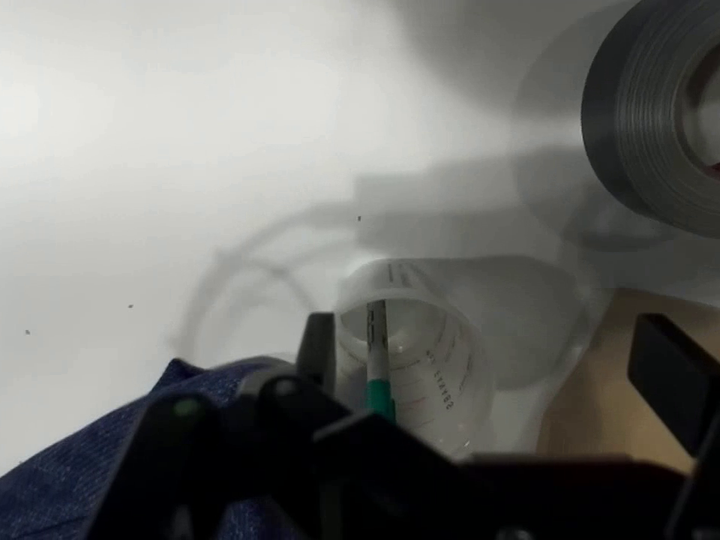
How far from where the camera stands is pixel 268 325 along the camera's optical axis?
1.190ft

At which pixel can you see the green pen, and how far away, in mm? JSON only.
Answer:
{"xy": [380, 360], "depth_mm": 297}

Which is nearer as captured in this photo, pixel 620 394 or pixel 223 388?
pixel 223 388

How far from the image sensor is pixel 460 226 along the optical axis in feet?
1.136

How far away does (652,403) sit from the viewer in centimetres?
14.5

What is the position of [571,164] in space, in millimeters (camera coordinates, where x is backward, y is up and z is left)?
(-336, 65, -131)

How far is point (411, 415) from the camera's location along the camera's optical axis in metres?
0.298

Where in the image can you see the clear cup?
(430, 406)

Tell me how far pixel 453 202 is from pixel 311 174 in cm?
8.9

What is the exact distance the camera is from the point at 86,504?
1.152 feet

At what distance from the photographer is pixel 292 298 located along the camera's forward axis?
35.8 centimetres

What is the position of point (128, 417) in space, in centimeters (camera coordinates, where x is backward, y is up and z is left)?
(-34.2, -9.0, 14.1)

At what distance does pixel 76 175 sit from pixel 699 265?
396mm

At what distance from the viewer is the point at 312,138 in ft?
1.089

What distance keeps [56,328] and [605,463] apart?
1.184ft

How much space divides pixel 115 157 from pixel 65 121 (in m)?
0.034

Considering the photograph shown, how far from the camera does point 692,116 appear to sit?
0.324 m

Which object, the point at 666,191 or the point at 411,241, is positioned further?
the point at 411,241

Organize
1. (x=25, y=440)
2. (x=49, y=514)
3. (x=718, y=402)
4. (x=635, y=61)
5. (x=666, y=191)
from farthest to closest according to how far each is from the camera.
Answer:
(x=25, y=440), (x=49, y=514), (x=666, y=191), (x=635, y=61), (x=718, y=402)
